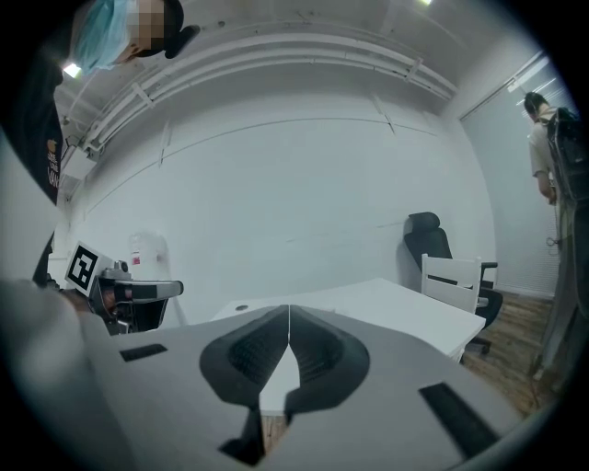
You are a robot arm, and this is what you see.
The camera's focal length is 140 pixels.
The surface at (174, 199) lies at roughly nine hundred ninety-five millimetres from the camera.
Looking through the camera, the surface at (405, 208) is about one thousand fourteen millimetres away.
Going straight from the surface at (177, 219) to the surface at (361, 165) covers one thousand six hundred forty millimetres.
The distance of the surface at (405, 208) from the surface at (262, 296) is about one thousand three hundred ninety-five millimetres.
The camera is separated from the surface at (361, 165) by one thousand thirty-one millimetres.
